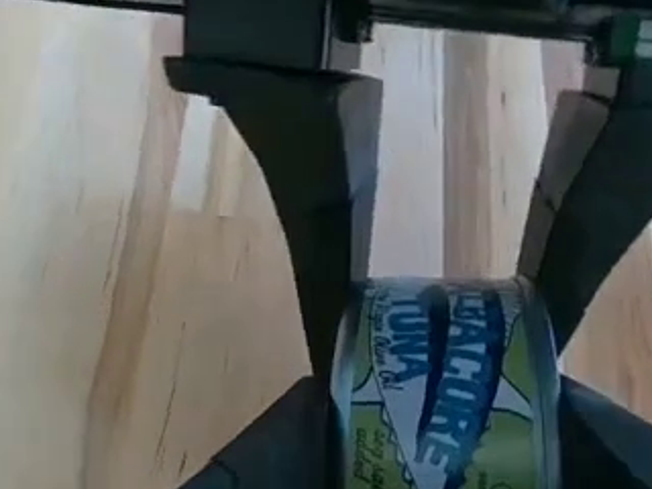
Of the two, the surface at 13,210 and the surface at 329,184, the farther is the surface at 13,210.
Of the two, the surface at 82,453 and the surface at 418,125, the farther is the surface at 418,125.
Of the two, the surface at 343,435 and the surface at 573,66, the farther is the surface at 573,66.
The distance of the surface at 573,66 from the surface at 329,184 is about 0.196 m.
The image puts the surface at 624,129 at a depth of 0.100 m.
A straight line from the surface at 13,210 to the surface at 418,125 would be 0.132 m long.
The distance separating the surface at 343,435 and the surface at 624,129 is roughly 0.063 m.
